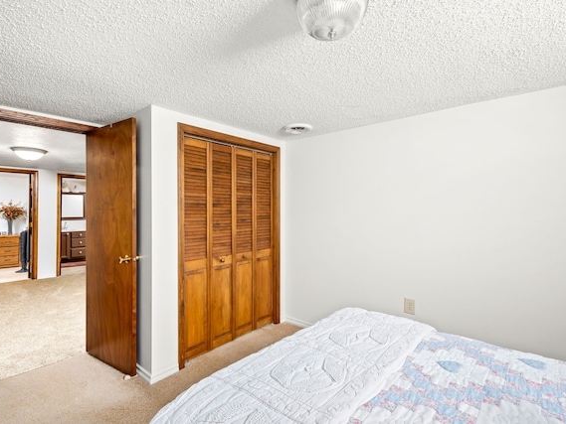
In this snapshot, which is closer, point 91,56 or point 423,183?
point 91,56

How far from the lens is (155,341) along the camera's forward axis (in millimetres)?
2415

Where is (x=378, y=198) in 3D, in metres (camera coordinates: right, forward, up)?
(0.92, 2.98, 0.13)

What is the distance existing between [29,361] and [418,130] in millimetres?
4058

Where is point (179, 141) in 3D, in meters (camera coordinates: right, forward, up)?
(-0.88, 2.56, 0.60)

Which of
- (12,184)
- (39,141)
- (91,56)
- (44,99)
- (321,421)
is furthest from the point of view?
(12,184)

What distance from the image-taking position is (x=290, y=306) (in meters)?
3.70

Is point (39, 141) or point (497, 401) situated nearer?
point (497, 401)

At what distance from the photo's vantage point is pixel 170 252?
2.51m

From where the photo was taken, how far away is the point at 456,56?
170cm

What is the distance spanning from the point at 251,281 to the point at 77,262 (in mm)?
6693

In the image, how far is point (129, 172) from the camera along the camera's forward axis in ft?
7.90

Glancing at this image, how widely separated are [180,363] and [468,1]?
9.81 ft

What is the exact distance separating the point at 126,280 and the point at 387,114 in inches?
102

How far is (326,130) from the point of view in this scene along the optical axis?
3184 mm

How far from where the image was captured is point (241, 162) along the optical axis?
323 cm

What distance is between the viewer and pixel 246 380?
138 cm

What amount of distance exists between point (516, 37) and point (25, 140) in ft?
15.5

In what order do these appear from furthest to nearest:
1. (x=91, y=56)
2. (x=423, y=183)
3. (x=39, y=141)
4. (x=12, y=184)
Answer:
(x=12, y=184)
(x=39, y=141)
(x=423, y=183)
(x=91, y=56)

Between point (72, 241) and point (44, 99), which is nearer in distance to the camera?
point (44, 99)

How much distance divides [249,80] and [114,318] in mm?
2207

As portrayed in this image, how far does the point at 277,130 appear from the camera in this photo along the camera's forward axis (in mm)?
3164

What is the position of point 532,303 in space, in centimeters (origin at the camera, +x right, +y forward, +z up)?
(179, 226, -66)
